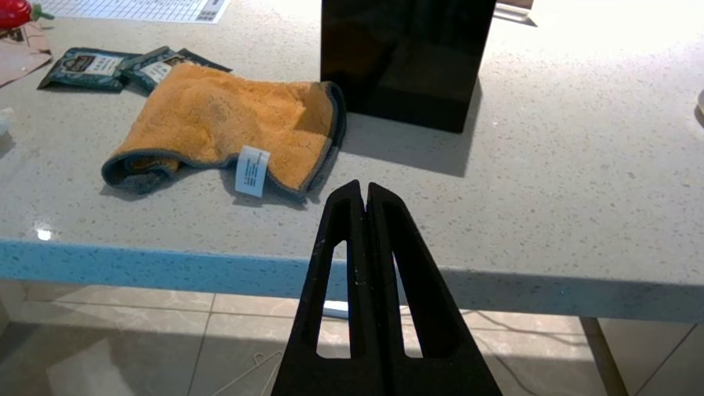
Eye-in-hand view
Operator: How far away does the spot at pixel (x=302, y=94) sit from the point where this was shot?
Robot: 47.9 centimetres or so.
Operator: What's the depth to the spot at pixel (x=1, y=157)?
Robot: The spot at pixel (x=1, y=157) sits about 39.2 centimetres away.
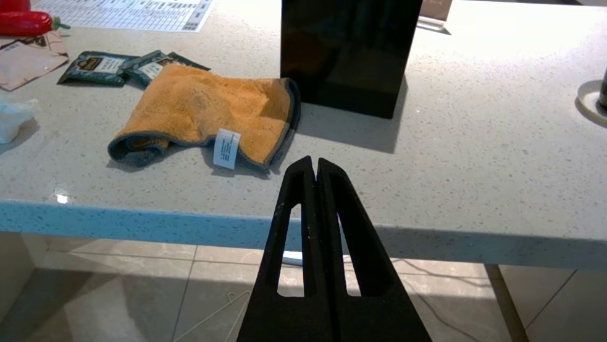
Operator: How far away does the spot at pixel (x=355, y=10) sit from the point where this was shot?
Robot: 40.4 centimetres or so.
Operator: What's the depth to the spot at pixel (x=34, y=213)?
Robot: The spot at pixel (x=34, y=213) sits about 33.4 centimetres away.
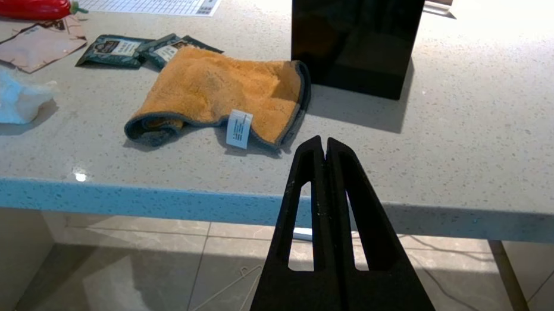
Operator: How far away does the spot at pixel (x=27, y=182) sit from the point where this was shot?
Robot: 35.3 centimetres or so.
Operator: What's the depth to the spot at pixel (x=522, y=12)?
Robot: The spot at pixel (x=522, y=12) sits about 65.8 centimetres away.
